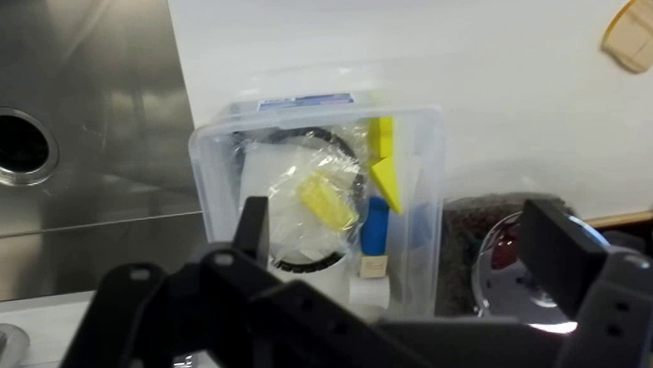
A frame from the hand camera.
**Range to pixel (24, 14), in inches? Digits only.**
20.9

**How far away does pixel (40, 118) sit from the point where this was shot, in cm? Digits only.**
60.0

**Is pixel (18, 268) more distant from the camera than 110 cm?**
No.

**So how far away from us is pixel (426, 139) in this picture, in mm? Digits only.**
490

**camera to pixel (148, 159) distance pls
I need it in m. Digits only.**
0.651

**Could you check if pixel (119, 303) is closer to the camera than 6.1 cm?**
No.

